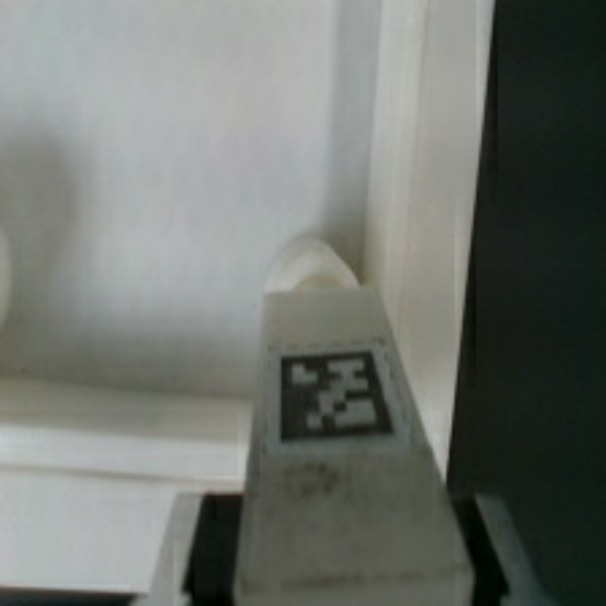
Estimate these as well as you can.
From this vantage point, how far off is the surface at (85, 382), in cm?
roughly 14.8 centimeters
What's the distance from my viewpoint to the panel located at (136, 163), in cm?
roughly 14.3 centimeters
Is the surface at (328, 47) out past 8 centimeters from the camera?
yes
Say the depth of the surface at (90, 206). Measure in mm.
roughly 142 millimeters
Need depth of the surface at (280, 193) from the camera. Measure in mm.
roughly 150 millimeters
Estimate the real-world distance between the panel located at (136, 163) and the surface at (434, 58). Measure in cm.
roughly 9.7 centimeters
